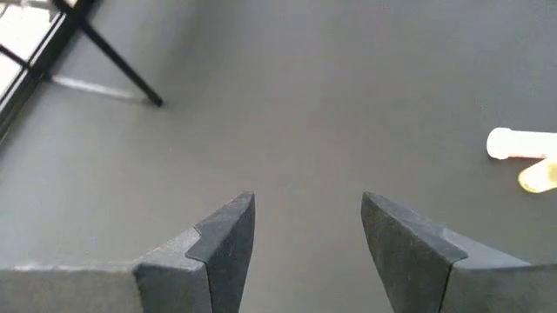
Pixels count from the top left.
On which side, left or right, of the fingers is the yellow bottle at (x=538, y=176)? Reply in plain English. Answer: Compared with the jaws, the yellow bottle at (x=538, y=176) is off to the right.
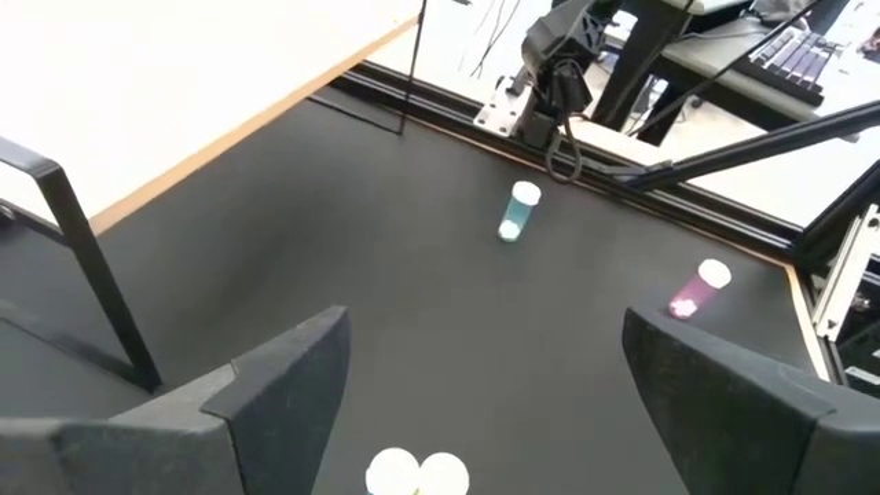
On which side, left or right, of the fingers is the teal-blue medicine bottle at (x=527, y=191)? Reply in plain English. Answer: Compared with the jaws, the teal-blue medicine bottle at (x=527, y=191) is off to the right.
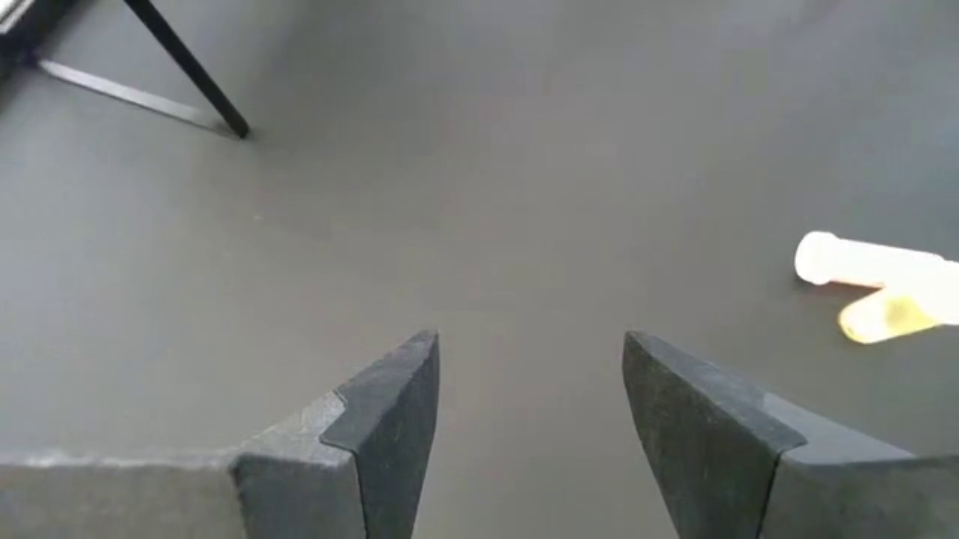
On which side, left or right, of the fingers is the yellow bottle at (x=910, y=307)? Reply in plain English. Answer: Compared with the jaws, the yellow bottle at (x=910, y=307) is off to the right.
